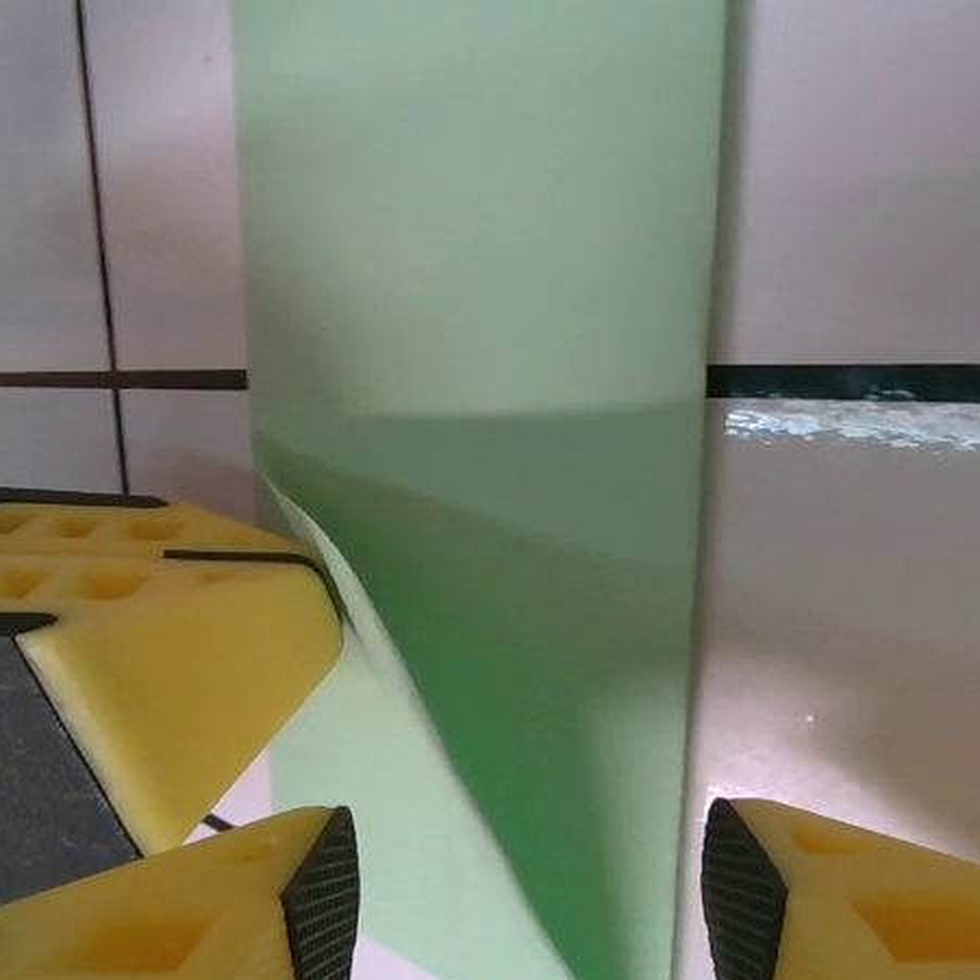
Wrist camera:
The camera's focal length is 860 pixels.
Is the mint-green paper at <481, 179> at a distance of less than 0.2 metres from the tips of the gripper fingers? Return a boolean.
true
